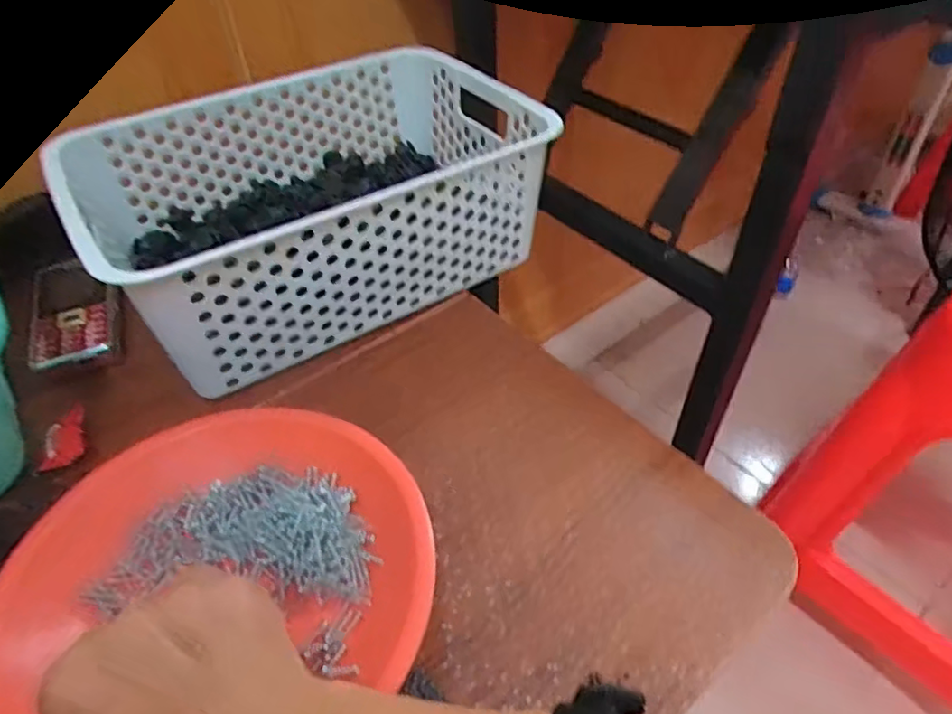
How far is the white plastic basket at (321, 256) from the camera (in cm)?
47.6
